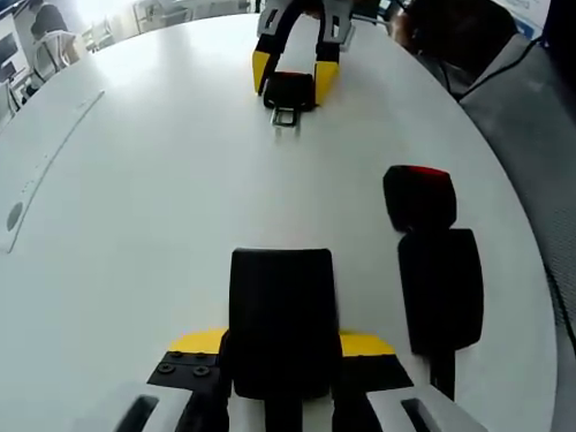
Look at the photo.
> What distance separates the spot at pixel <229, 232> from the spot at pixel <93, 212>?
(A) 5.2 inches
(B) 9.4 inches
A
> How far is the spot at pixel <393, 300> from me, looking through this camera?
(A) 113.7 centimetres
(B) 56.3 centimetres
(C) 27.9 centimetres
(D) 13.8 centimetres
D
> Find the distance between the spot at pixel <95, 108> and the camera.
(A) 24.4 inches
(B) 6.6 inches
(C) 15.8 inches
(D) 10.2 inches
D
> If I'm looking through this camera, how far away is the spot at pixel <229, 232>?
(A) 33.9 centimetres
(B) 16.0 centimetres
B
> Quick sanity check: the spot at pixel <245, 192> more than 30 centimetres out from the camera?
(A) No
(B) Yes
A
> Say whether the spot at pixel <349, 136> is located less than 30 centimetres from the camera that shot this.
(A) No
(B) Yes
B
